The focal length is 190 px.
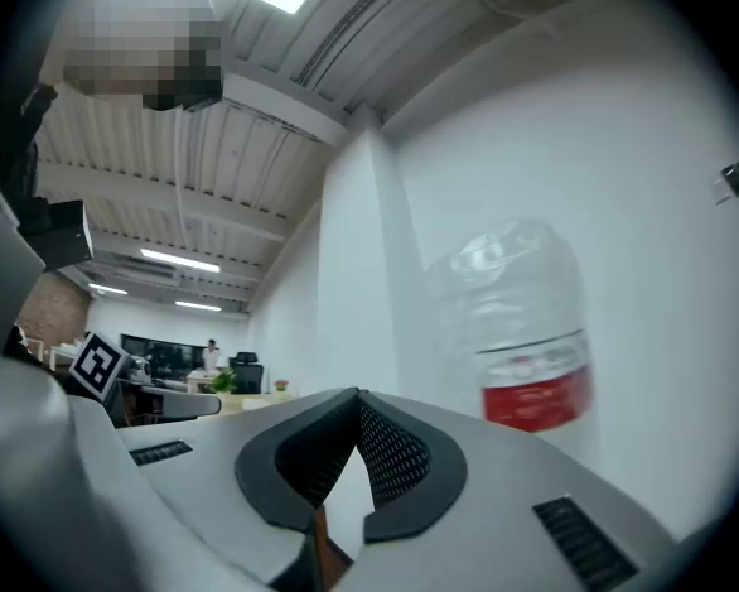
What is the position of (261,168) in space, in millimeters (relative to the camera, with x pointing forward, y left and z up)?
(2325, 1646, 1973)

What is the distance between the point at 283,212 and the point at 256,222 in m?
0.565

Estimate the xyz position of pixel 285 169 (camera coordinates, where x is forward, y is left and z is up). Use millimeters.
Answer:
(2435, 1278, 1954)

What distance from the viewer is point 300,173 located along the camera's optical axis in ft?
8.360

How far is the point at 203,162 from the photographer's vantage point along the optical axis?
6.311ft

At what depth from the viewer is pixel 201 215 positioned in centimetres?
232.9

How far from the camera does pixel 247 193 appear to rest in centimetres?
268.6

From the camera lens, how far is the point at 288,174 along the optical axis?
2.526 m

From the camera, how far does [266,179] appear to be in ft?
8.270

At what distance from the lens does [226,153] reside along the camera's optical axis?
75.76 inches

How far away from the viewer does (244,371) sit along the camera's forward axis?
3.120 m

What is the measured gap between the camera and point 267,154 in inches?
84.09

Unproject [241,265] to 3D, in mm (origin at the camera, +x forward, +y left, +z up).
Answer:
(4740, 3668, 861)
